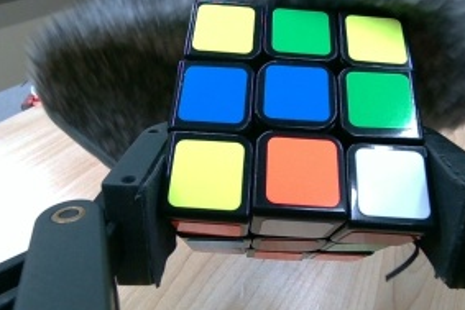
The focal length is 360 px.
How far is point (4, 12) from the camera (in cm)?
135.4
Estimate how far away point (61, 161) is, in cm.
34.2
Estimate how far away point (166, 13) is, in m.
0.121
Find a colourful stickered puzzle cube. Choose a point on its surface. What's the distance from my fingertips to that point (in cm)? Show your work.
Where the fingertips would meet: at (281, 161), depth ≈ 11.2 cm
Colourful stickered puzzle cube: at (296, 182), depth ≈ 8.2 cm
Forward = object depth - fingertip depth = 8.2 - 11.2 = -3.0 cm
Right of the fingertips ≈ 0.1 cm
Down from the fingertips ≈ 0.3 cm
Distance = √(forward² + right² + down²) = √((-3.0)² + 0.1² + 0.3²) = 3.0 cm
